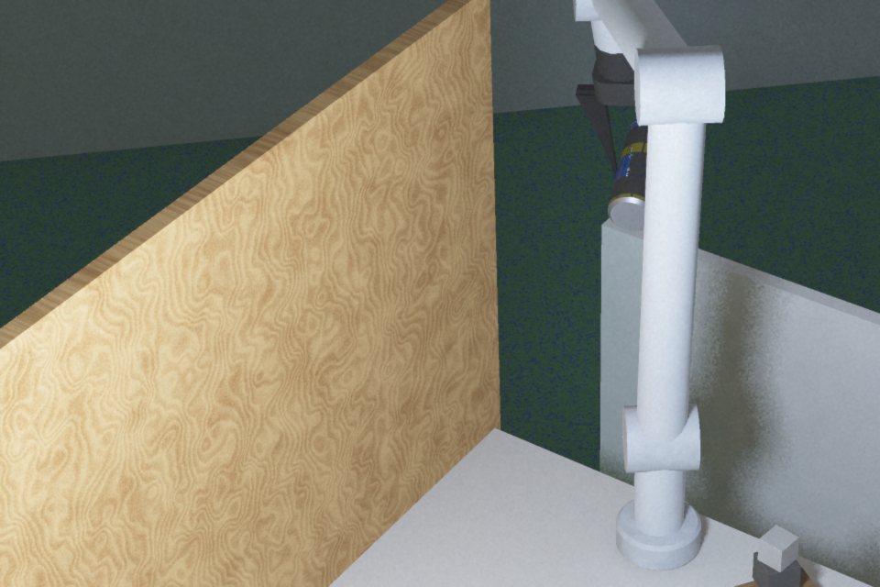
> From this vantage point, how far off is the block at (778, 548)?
around 249 cm
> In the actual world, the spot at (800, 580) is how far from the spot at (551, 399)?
around 181 cm
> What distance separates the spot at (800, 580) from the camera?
around 255 cm
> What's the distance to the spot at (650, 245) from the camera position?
around 232 cm
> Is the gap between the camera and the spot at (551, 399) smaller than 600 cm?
yes
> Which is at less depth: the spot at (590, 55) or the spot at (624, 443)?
the spot at (624, 443)
